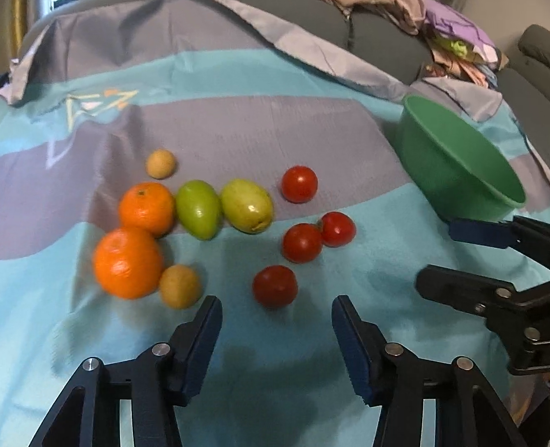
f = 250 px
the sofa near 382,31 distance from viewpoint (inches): 17.8
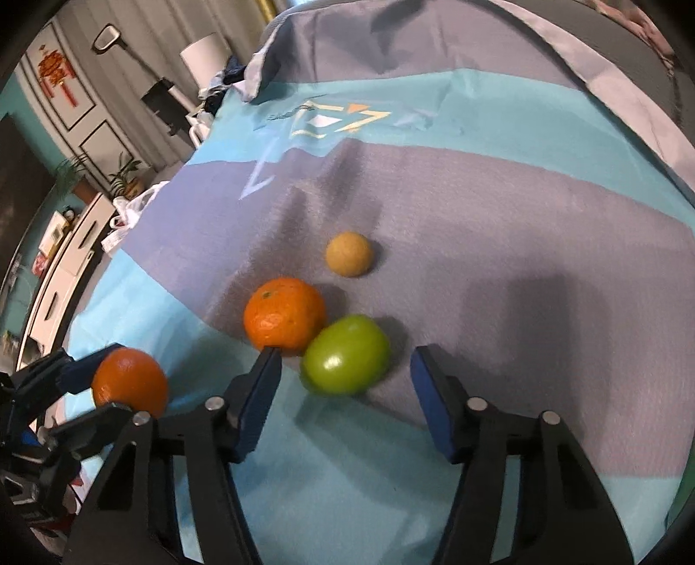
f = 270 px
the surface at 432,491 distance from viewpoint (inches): 3.5
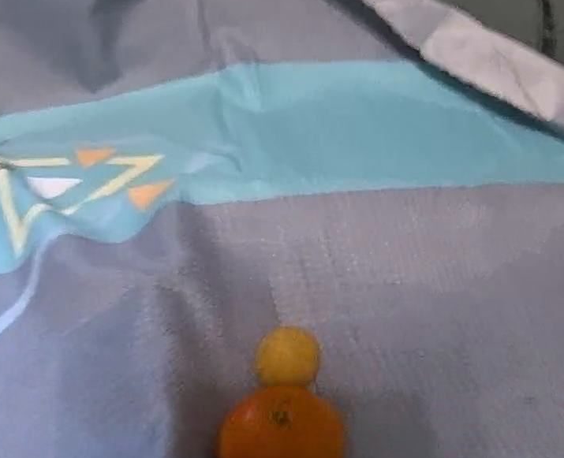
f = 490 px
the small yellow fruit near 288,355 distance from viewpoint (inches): 7.1
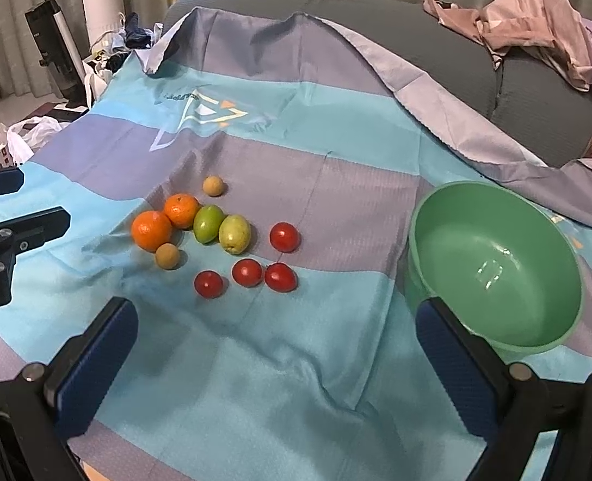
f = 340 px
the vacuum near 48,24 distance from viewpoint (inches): 34.0
